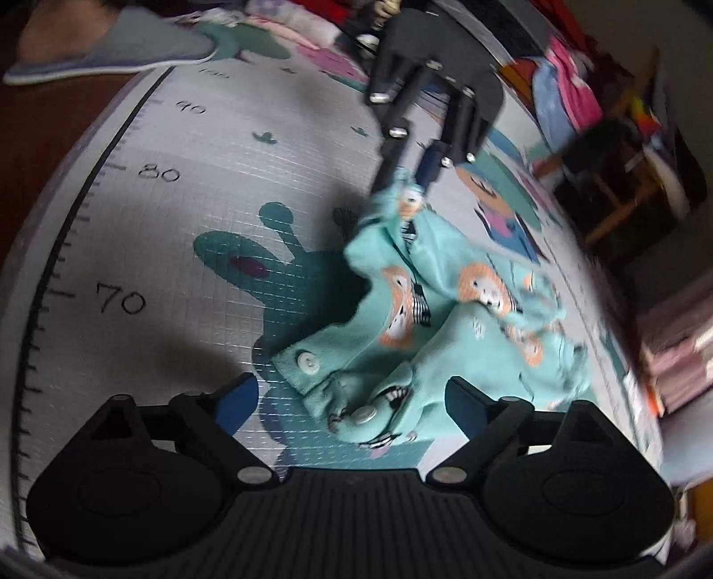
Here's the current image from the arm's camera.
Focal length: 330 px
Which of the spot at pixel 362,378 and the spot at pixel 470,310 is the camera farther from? the spot at pixel 470,310
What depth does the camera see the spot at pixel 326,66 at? 49.1 centimetres
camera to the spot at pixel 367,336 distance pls 19.2 centimetres
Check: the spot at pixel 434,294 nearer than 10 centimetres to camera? no
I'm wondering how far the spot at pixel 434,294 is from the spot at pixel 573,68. 117.1 centimetres
